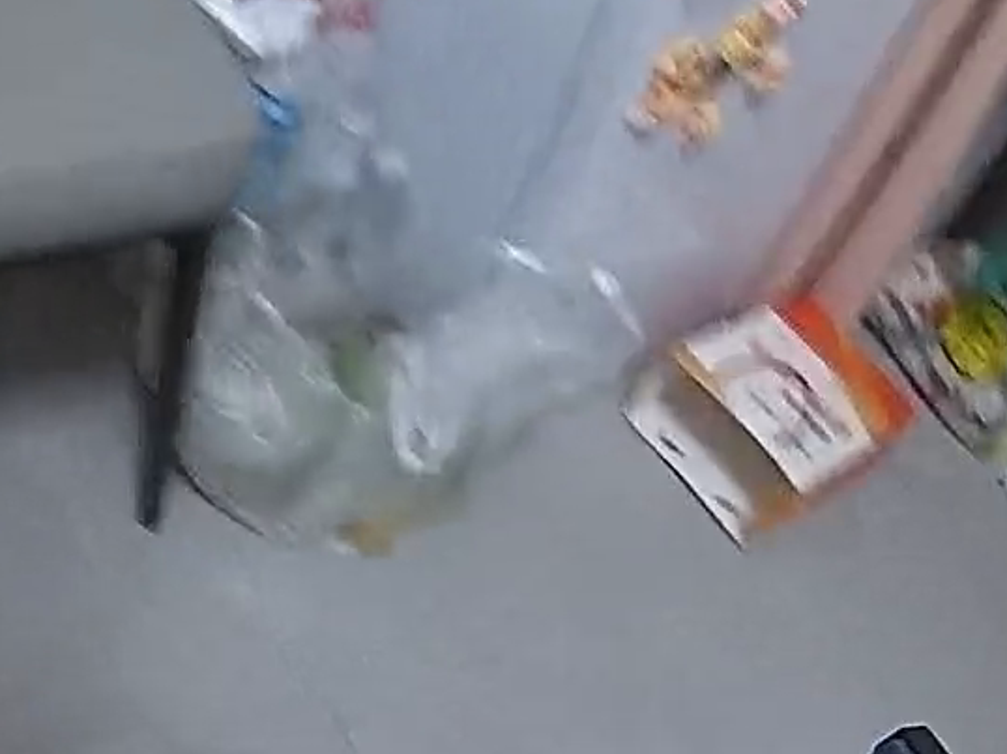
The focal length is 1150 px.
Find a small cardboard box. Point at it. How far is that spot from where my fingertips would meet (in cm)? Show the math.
Where the fingertips would meet: pixel (414, 731), depth ~ 13.1 cm
Small cardboard box: pixel (766, 408), depth ~ 117.5 cm
Forward = object depth - fingertip depth = 117.5 - 13.1 = 104.4 cm
Right of the fingertips ~ 36.9 cm
Down from the fingertips ~ -5.8 cm
Straight-line distance = sqrt(forward**2 + right**2 + down**2) = sqrt(104.4**2 + 36.9**2 + (-5.8)**2) = 110.9 cm
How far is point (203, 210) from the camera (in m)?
0.702
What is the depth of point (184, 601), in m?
0.967
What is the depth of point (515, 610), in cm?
106.3
